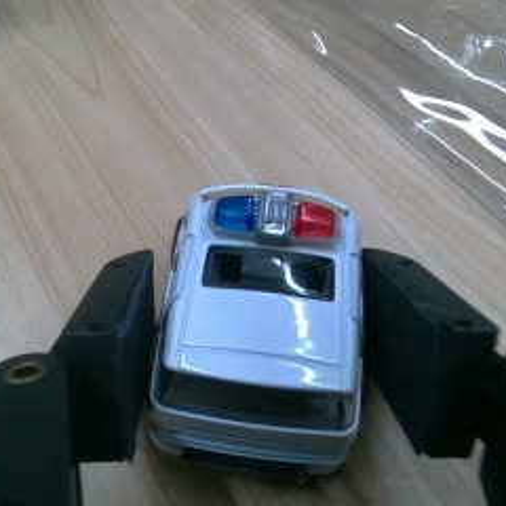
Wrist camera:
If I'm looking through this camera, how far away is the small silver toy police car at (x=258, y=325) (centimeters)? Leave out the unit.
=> 7.5
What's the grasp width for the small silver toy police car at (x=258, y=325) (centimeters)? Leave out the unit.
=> 3.4
